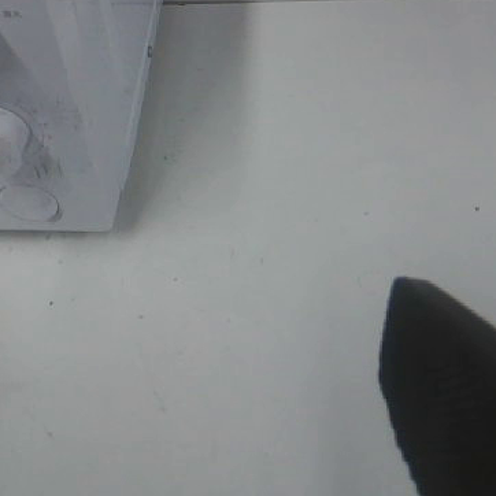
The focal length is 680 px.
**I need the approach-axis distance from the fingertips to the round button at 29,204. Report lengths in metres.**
0.267 metres

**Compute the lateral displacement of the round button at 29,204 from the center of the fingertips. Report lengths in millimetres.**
Left by 87 millimetres

